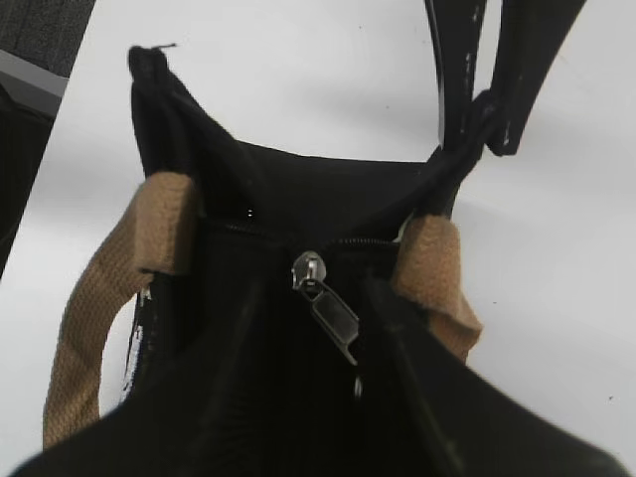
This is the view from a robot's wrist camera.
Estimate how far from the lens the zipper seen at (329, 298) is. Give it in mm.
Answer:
120 millimeters
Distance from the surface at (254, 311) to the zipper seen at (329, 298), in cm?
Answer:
2.6 centimeters
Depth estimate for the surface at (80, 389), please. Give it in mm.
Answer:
218 millimeters
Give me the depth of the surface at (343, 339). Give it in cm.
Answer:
11.9 centimeters
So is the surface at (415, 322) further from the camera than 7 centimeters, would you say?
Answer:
yes
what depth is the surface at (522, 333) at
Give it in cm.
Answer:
31.1 centimeters
